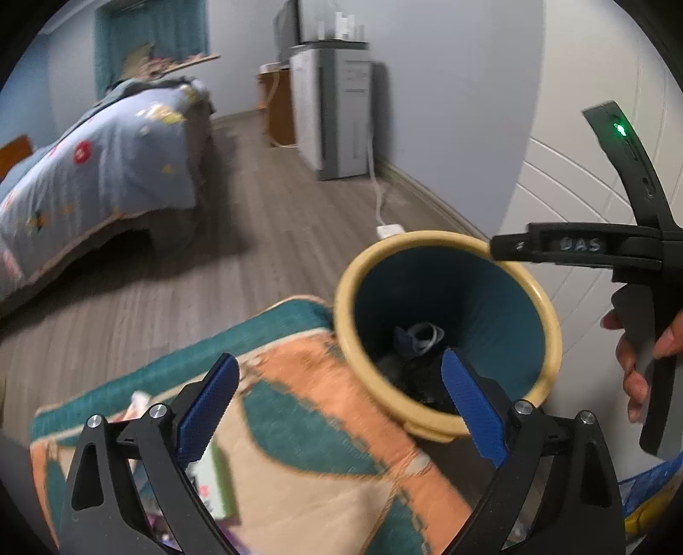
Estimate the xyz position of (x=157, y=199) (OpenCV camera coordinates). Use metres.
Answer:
(-0.503, -0.224, 0.562)

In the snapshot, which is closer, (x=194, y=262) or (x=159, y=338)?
(x=159, y=338)

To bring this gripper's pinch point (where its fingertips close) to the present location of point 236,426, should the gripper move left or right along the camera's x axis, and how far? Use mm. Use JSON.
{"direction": "left", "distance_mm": 91}

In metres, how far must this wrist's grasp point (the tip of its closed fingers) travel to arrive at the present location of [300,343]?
0.123

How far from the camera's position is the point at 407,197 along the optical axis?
93.4 centimetres

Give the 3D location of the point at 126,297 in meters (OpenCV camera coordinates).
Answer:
(-0.658, 0.047, 0.601)

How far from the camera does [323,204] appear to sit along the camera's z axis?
2.977 ft

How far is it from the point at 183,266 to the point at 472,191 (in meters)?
0.873

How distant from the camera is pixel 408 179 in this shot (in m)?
0.908

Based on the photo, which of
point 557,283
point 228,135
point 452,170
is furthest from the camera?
point 228,135

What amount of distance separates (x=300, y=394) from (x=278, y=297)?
416 millimetres

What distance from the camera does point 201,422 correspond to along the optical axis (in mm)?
72

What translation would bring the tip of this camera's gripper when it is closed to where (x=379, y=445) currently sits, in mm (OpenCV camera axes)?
(30, 96, 51)

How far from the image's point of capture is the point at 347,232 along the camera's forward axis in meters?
0.785

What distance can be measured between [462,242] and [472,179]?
0.433m

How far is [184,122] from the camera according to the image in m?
0.513

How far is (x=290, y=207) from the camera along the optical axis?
89.3 centimetres

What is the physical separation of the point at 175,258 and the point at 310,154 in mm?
701

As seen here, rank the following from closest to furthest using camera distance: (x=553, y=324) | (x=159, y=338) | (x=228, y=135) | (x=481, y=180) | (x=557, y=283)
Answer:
(x=553, y=324), (x=557, y=283), (x=159, y=338), (x=481, y=180), (x=228, y=135)

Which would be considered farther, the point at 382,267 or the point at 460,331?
the point at 460,331

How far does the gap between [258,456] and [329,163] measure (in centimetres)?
104.2

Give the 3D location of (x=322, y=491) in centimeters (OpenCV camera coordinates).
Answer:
(-1.6, 16.1, 15.5)

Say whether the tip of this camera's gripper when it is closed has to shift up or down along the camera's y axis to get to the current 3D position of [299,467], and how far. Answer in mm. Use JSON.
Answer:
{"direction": "down", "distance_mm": 113}

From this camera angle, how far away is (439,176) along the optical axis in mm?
758

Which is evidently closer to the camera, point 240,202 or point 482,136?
point 482,136

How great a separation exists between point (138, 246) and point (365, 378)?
39.41 inches

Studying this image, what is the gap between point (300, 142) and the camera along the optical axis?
1154 millimetres
